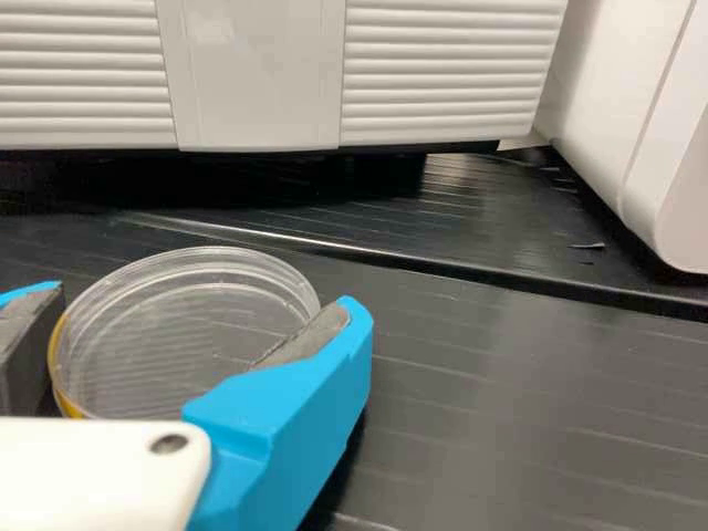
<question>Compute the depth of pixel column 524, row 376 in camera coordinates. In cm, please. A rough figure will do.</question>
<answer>around 15 cm</answer>
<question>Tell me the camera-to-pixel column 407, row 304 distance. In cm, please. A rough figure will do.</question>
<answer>around 17 cm</answer>
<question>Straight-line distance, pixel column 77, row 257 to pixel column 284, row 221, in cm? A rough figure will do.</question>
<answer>around 8 cm</answer>
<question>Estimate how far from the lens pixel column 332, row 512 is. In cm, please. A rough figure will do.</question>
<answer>around 12 cm</answer>
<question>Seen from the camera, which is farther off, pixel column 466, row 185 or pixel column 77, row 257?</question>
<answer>pixel column 466, row 185</answer>
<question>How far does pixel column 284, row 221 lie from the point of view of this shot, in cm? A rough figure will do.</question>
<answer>around 21 cm</answer>
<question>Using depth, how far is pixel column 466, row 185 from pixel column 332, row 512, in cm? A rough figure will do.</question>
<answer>around 17 cm</answer>
